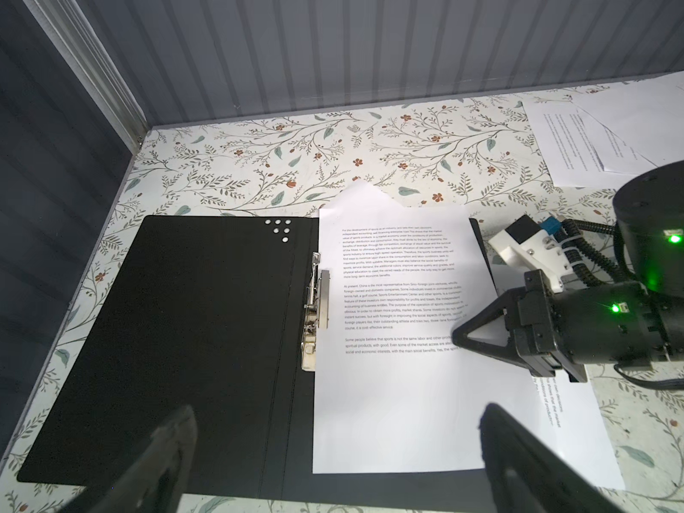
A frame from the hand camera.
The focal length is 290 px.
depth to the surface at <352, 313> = 34.2 cm
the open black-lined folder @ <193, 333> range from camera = 33.5 cm
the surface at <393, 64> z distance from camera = 55.6 cm
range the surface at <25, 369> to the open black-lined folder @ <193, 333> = 21.6 cm
